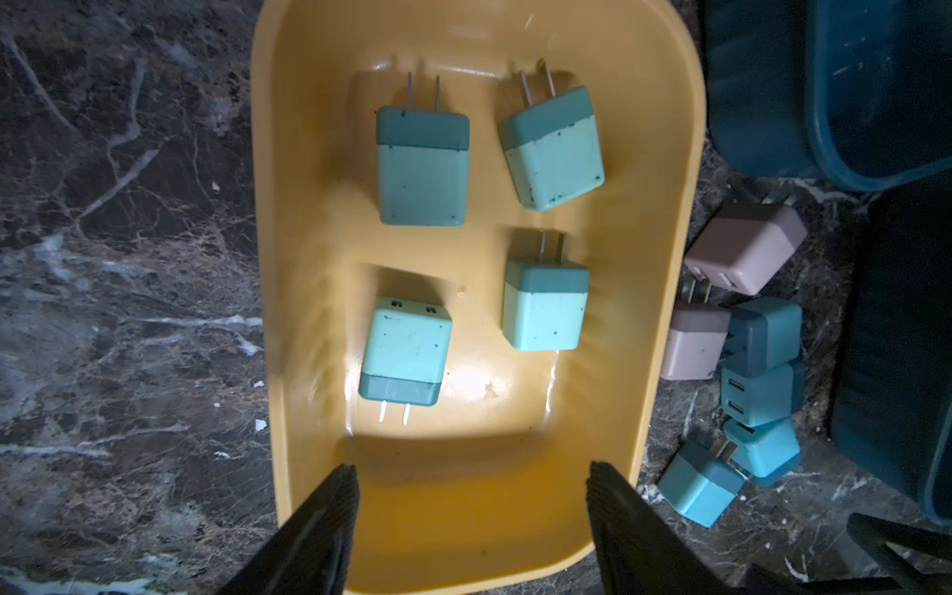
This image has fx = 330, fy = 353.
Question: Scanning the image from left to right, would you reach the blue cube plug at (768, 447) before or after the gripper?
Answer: After.

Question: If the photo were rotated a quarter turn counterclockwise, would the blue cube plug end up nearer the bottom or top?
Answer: Top.

